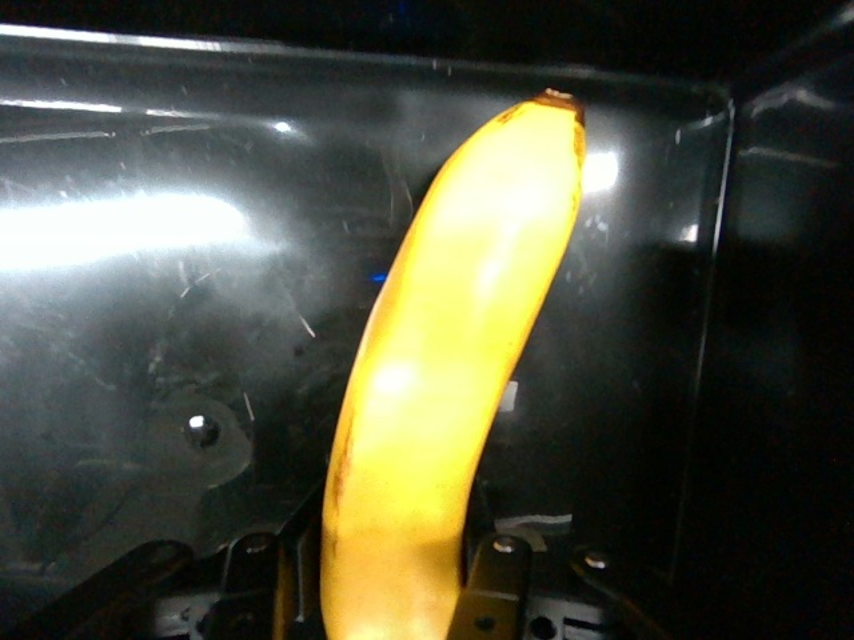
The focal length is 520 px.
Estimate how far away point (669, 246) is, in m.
0.15
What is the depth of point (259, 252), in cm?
14.6
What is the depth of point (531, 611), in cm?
9.7
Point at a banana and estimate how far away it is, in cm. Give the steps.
Location: (454, 360)
Opposite edges: (361, 341), (506, 385)
Size in pixels = √((506 − 361)² + (385 − 341)²) = 152 px
Real size ≈ 3.3 cm
Distance = focal length × real size / size in pixels = 520 × 3.3 / 152 = 11.3 cm
